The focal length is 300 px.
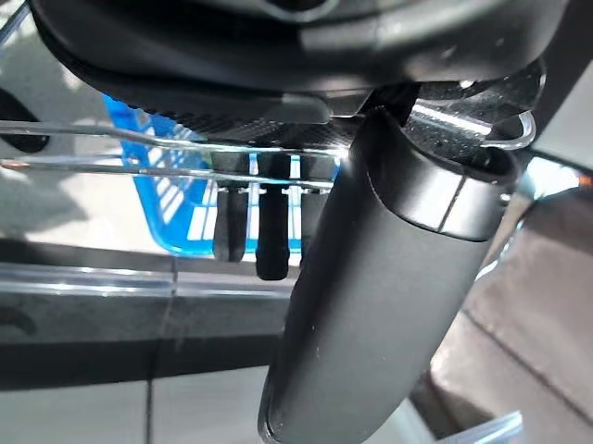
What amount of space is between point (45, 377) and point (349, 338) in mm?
860

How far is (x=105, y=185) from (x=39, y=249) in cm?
18.5

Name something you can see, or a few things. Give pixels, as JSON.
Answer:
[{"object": "wire handle", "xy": [111, 129]}]

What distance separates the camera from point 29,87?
1.556ft

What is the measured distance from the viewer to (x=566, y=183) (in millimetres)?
856

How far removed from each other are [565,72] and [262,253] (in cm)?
85.8

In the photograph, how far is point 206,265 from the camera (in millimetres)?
743

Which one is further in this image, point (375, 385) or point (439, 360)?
point (439, 360)

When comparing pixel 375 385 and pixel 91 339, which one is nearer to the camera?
pixel 375 385

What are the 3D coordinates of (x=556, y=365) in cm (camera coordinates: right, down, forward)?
(69.8, 40.7, 82.6)

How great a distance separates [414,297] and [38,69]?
25.51 inches

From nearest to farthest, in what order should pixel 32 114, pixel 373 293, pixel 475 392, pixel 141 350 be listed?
pixel 373 293 → pixel 32 114 → pixel 141 350 → pixel 475 392

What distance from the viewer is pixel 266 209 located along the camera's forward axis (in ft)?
0.565

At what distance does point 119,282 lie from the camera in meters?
0.607

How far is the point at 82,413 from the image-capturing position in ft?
2.018

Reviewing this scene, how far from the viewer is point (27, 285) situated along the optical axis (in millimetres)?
531

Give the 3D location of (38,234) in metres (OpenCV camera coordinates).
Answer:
(-0.517, 0.030, 0.584)

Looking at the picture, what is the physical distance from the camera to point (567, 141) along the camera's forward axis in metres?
0.694
